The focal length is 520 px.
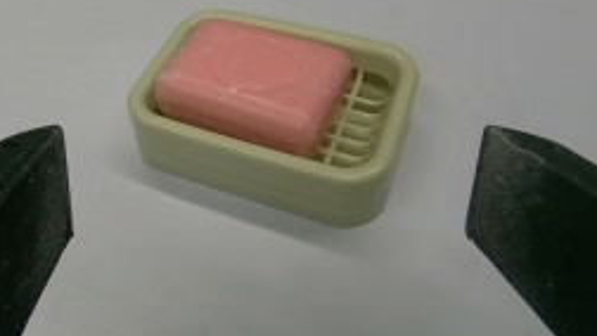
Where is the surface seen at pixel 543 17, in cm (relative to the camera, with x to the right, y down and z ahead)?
(13.8, -8.6, 31.0)

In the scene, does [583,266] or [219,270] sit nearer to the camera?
[583,266]

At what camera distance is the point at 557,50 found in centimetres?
29.4

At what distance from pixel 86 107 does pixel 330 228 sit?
146 millimetres

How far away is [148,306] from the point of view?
20.7 cm

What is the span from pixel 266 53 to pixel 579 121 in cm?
15.5

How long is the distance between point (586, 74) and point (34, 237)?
0.936ft

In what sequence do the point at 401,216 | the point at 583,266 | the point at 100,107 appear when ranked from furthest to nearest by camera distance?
the point at 100,107 → the point at 401,216 → the point at 583,266

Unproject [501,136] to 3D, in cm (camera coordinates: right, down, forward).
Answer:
(3.5, -0.6, 9.6)

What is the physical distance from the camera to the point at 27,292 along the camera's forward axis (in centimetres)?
7.7

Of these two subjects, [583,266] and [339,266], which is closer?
[583,266]

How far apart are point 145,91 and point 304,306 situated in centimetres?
11.8

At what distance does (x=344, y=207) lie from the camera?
217mm

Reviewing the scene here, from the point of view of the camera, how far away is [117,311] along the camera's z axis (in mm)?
205

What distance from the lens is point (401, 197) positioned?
0.239 metres

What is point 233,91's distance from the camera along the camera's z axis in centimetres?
21.5

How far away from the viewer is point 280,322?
0.673 feet

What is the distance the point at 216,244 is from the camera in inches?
8.77

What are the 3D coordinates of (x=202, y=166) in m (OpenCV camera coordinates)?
(-0.043, -0.001, 0.228)

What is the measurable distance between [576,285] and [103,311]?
176mm

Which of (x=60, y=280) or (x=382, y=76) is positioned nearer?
(x=60, y=280)

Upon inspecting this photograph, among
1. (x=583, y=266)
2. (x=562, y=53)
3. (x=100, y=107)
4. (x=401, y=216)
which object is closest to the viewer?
(x=583, y=266)
